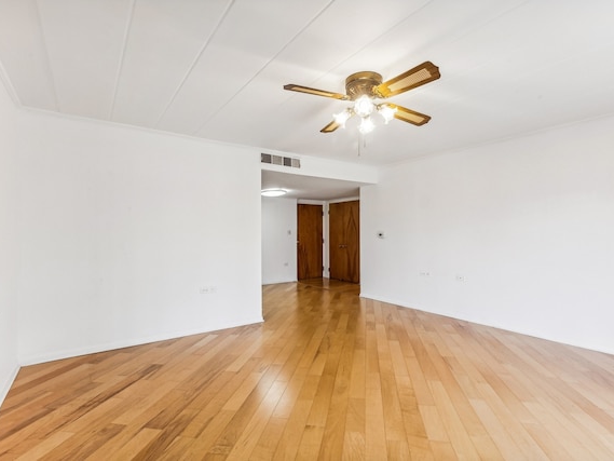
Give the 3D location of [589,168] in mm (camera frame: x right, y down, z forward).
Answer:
(3116, -677, 3156)

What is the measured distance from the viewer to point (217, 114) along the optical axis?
3.12 metres

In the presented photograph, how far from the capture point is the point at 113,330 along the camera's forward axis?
3.39 metres

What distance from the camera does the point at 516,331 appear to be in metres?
3.67

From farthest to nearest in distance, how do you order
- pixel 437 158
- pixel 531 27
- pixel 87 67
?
pixel 437 158 > pixel 87 67 > pixel 531 27

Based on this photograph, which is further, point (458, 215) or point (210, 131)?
point (458, 215)

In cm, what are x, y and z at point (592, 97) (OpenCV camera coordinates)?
(262, -121, 262)

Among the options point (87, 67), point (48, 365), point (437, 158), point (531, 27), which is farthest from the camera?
point (437, 158)

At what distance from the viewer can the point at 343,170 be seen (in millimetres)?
5145

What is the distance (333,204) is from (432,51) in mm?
6026

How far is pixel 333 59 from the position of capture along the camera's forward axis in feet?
6.74

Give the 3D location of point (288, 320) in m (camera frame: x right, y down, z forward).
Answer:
(-0.25, 1.30, 4.39)

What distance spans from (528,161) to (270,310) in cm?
420

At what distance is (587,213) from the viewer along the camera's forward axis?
316 cm

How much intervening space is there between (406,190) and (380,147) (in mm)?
1199

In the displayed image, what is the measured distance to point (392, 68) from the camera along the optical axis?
214 cm

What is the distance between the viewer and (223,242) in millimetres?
4085

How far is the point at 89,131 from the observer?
3.31 meters

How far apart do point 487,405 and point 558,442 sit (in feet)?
1.45

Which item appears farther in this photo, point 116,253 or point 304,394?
point 116,253

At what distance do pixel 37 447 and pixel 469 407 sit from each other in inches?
109

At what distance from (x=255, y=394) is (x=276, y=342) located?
1125 mm

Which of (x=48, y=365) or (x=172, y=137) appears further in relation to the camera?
(x=172, y=137)
